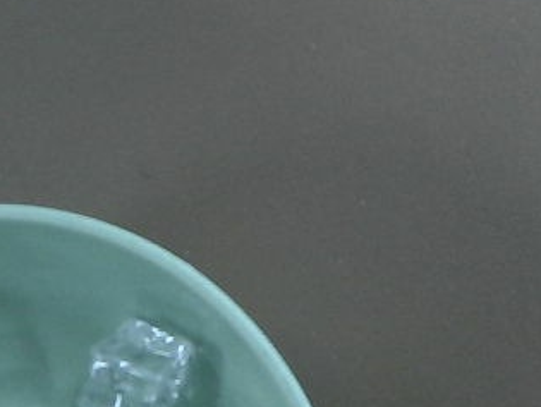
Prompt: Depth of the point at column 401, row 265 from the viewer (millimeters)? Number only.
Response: 190

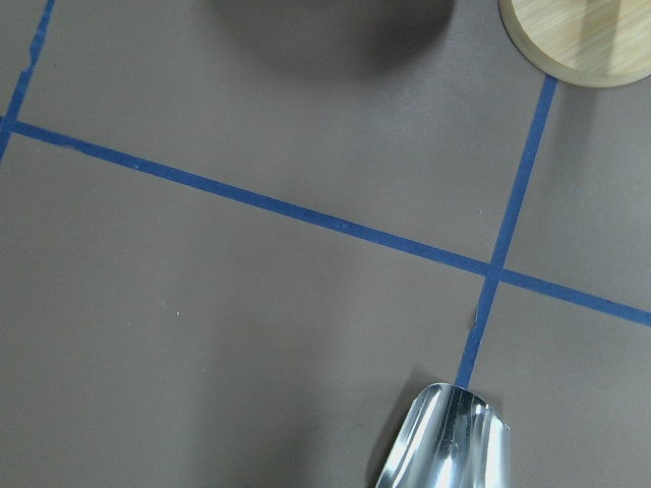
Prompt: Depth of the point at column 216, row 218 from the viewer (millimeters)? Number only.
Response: 362

